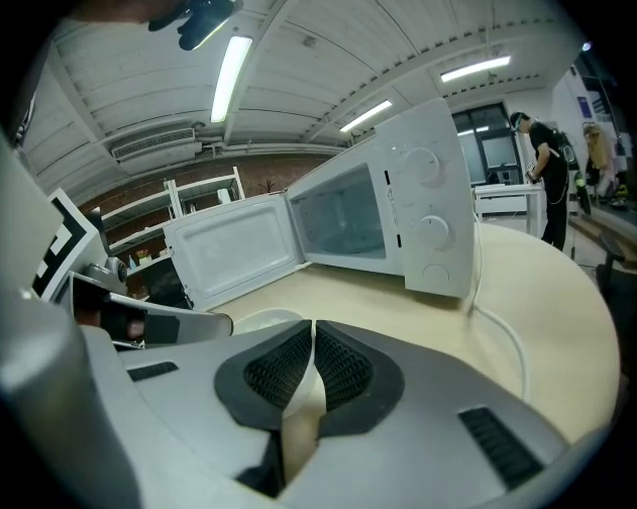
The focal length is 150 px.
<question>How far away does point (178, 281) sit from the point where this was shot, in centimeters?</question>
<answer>158.5 centimeters</answer>
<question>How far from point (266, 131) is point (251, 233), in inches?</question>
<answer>135.2 inches</answer>
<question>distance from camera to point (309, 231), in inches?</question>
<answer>18.8 inches</answer>
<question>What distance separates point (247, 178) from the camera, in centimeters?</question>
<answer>279.6 centimeters</answer>
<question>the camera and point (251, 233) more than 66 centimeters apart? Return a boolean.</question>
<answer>false</answer>
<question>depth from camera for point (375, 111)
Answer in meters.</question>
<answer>2.096 meters</answer>
